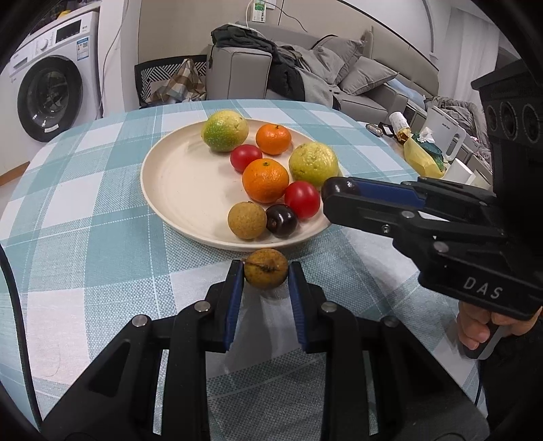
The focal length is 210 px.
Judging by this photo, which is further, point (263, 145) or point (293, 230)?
point (263, 145)

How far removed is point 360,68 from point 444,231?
1560mm

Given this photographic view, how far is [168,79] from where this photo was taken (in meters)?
1.146

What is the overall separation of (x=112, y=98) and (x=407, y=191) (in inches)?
48.13

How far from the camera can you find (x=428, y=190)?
0.364ft

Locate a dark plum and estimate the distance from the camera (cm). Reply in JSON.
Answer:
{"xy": [281, 221], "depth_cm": 15.2}

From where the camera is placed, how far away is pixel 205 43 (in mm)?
1083

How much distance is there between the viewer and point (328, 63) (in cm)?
100.1

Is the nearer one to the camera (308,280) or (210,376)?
(210,376)

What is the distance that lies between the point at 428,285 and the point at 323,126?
356 mm

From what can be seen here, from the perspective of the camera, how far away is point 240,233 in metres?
0.143

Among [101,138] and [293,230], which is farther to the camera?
[101,138]

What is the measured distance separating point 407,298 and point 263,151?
0.716 feet

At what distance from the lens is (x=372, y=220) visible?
96 mm

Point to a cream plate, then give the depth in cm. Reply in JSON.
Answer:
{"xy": [180, 190], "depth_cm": 18.1}

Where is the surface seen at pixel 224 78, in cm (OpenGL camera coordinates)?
(-19.2, 63.0, -81.9)

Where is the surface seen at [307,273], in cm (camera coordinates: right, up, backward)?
(3.2, -4.6, -15.0)

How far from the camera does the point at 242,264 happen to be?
0.118 meters

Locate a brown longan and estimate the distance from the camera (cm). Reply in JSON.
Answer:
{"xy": [247, 221], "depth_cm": 14.0}

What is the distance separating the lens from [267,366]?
3.93 inches
